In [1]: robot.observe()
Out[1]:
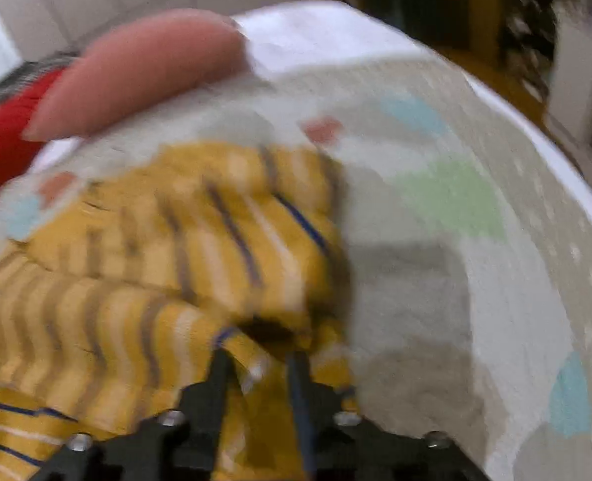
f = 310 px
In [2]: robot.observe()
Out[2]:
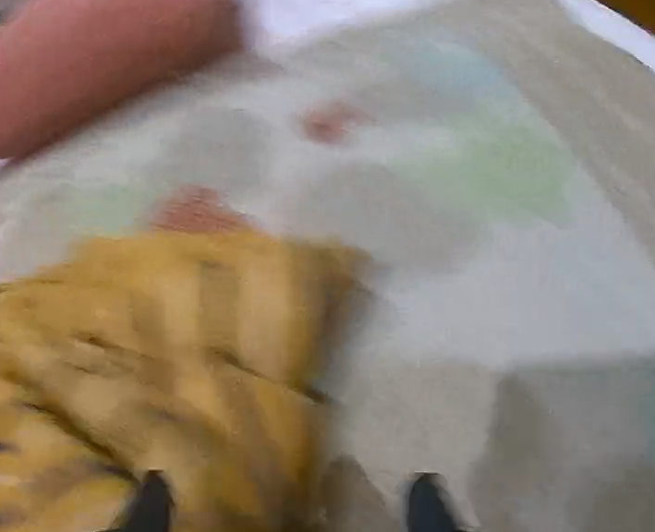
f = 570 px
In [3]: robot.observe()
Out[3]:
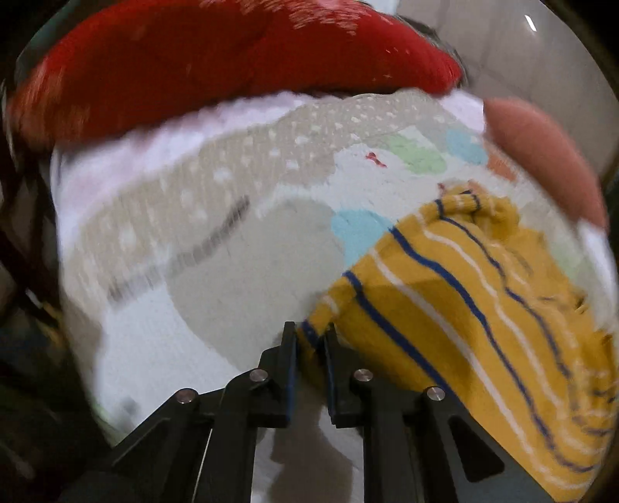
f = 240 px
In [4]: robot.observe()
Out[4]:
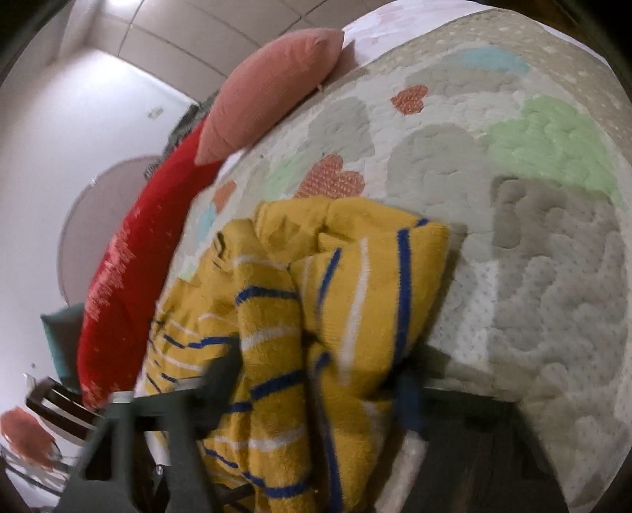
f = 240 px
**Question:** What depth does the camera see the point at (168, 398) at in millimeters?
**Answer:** 62 millimeters

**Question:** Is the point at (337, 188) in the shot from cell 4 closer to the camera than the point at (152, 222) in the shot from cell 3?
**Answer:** No

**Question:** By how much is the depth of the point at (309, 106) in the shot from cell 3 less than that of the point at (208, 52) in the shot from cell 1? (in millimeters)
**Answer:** 104 millimeters

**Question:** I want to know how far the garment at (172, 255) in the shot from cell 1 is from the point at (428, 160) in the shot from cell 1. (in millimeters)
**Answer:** 205 millimeters

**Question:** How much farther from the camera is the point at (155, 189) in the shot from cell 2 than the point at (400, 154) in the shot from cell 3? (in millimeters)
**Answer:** 177 millimeters

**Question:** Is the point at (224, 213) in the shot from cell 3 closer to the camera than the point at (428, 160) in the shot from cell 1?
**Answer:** Yes

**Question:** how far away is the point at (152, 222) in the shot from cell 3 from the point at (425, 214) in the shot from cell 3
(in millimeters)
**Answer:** 194 millimeters

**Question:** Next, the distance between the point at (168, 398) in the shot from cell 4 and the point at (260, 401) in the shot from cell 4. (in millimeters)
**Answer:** 36 millimeters

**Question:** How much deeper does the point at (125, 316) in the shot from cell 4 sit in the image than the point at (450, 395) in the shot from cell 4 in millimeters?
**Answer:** 473 millimeters

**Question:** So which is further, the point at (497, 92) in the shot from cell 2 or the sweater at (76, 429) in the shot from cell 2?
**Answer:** The point at (497, 92) in the shot from cell 2

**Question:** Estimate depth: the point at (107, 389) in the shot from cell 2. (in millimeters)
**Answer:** 227 millimeters

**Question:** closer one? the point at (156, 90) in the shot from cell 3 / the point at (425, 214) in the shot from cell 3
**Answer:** The point at (425, 214) in the shot from cell 3

